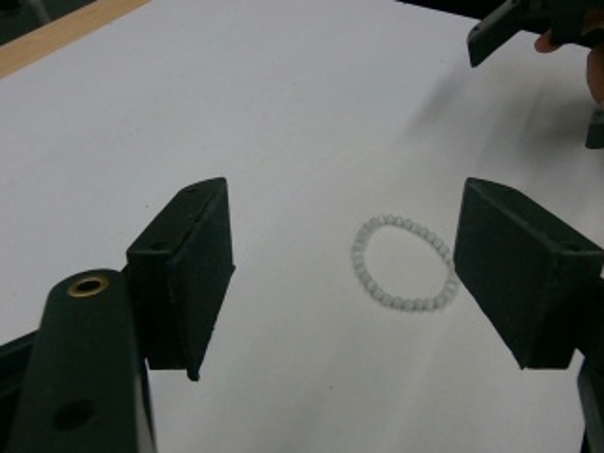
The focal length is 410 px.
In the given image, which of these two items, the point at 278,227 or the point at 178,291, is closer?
the point at 178,291

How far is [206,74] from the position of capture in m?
0.378

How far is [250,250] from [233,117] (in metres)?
0.134

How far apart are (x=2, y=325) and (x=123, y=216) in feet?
0.295

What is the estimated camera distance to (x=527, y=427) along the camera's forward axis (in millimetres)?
186

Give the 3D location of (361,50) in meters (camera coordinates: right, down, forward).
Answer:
(0.058, -0.171, 0.395)

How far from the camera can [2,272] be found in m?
0.252

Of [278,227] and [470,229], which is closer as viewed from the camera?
[470,229]

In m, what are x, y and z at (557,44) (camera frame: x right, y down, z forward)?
(0.169, -0.121, 0.263)

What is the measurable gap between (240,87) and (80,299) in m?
0.323

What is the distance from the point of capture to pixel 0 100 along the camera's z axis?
361 mm

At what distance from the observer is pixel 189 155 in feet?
1.019

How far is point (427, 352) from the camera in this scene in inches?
8.29

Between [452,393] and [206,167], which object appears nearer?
[452,393]

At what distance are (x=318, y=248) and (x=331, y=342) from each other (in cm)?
6.1

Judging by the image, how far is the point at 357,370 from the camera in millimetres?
206

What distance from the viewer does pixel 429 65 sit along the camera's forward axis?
375mm
